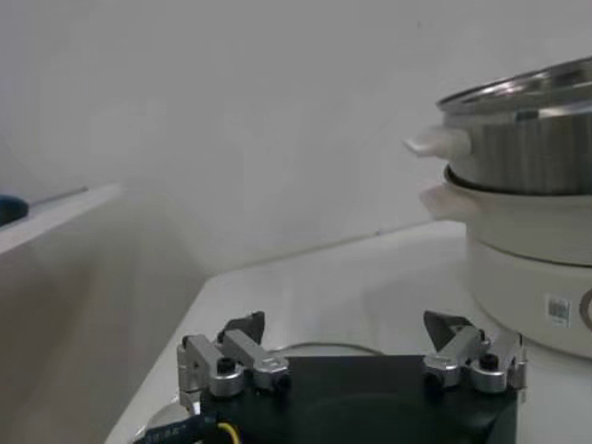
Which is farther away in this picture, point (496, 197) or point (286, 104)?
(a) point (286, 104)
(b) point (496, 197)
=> a
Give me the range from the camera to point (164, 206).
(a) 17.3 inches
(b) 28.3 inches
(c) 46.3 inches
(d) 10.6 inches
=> b
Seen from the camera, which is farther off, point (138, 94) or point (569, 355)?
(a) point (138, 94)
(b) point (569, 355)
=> a
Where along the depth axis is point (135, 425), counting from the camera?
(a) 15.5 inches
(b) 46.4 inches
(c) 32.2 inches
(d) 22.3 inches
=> a
